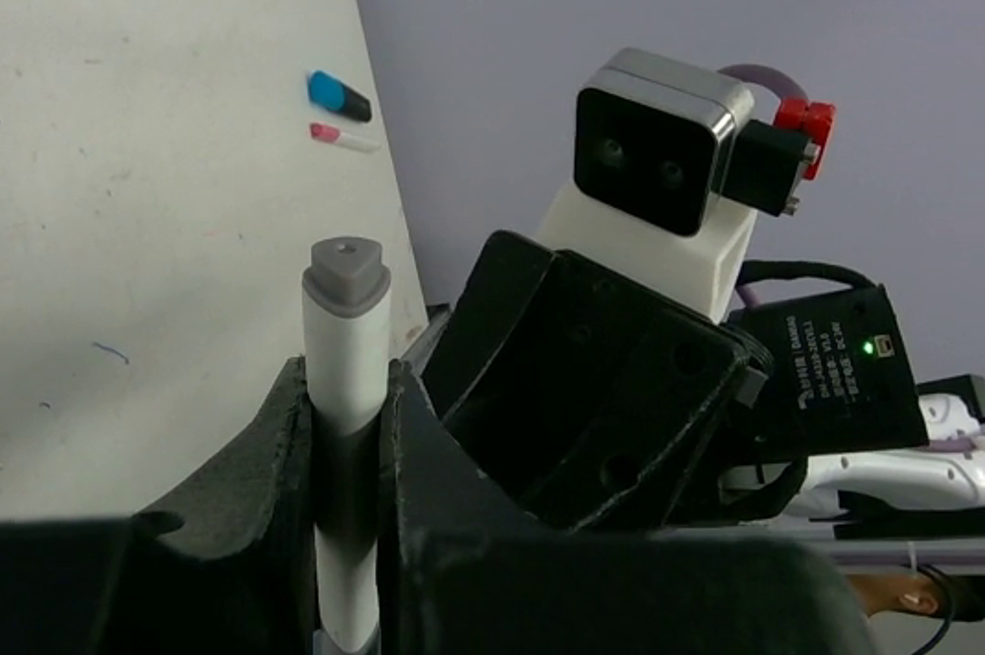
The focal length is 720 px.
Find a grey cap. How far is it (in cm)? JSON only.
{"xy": [348, 278], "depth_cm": 10.3}
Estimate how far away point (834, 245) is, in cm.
68.0
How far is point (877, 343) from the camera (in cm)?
19.3
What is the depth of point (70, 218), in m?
0.33
